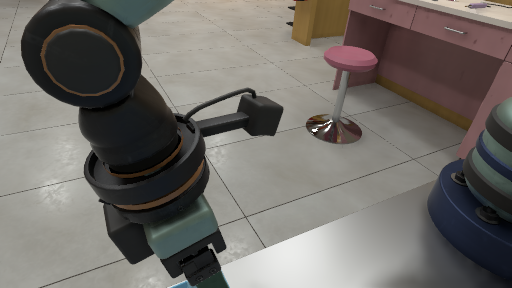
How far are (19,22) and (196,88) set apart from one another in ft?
9.49

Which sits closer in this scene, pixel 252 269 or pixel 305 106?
pixel 252 269

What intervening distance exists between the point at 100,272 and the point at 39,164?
34.15 inches

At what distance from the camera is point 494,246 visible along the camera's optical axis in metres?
0.34

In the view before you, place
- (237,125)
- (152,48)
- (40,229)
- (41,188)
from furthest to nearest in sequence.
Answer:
(152,48), (41,188), (40,229), (237,125)

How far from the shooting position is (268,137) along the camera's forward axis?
2146 mm

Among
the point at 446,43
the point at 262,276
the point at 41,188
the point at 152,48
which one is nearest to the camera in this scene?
the point at 262,276

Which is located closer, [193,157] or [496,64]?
[193,157]

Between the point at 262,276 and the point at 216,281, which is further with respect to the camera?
the point at 262,276

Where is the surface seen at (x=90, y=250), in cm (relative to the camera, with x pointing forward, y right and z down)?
(133.4, -69.0, 44.4)

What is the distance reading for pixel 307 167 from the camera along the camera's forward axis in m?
1.90

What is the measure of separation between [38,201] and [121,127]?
1723mm

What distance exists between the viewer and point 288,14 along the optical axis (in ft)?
17.45

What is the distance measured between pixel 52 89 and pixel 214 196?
1545 millimetres

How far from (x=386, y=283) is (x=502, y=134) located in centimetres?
19.5

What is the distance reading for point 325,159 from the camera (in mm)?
1981

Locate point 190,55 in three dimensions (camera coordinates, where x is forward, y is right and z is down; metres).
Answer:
(3.367, -0.690, -0.932)

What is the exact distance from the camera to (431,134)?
7.628 feet

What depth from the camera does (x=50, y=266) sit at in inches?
49.66

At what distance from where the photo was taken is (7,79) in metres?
2.61

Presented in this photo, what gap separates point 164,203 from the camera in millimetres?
180

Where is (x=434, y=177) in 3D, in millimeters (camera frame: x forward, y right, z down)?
(1903, 1062, 199)

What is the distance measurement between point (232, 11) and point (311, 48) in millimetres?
2008
